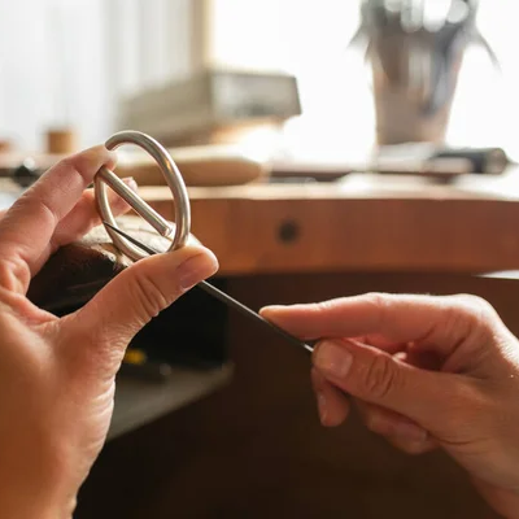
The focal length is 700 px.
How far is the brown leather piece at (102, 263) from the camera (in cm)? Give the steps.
Opposite edges: (33, 304), (151, 227)
Real span ≈ 7.3 cm
Apparent span = √((151 − 33)² + (304 − 227)²) = 141 px
Depth = focal length × real span ÷ apparent span = 700 × 7.3 ÷ 141 = 36.2 cm
